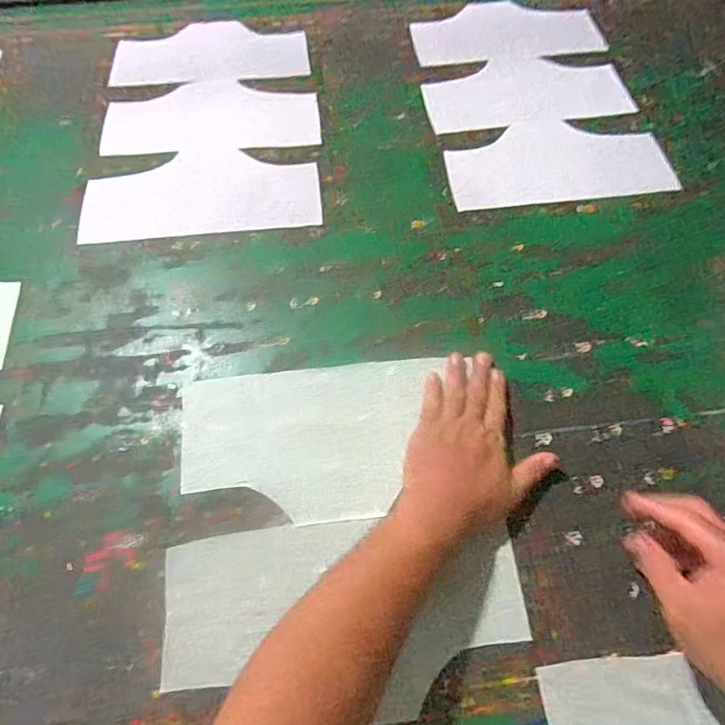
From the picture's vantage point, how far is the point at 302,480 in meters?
0.510

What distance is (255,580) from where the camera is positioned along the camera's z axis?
1.533 ft

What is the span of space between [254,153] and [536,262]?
423mm

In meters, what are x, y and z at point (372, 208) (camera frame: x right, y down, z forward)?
(0.013, -0.208, 0.683)

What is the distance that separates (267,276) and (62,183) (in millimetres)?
338

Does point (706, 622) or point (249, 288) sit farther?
point (249, 288)

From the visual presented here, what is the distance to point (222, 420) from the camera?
21.18 inches

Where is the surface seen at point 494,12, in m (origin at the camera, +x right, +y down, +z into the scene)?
(0.236, -0.624, 0.901)

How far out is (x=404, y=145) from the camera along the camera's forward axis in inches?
29.28

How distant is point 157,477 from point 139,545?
0.065m

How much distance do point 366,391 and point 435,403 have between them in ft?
0.248

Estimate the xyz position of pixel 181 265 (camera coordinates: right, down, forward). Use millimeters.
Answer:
(-227, -121, 636)

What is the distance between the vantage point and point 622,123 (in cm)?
75.1

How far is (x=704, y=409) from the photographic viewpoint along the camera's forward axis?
552 mm

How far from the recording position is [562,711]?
430 millimetres

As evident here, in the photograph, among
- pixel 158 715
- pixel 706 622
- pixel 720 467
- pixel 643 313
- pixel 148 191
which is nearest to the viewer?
pixel 706 622

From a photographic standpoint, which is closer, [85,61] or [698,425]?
[698,425]

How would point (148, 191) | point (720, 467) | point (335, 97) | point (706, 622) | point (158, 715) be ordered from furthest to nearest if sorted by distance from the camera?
point (335, 97)
point (148, 191)
point (720, 467)
point (158, 715)
point (706, 622)

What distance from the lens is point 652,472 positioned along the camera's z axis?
1.716 ft

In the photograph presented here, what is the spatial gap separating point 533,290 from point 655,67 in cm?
52.8

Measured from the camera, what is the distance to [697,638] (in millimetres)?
371

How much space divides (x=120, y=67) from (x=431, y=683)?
960 mm

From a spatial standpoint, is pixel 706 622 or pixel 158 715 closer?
pixel 706 622
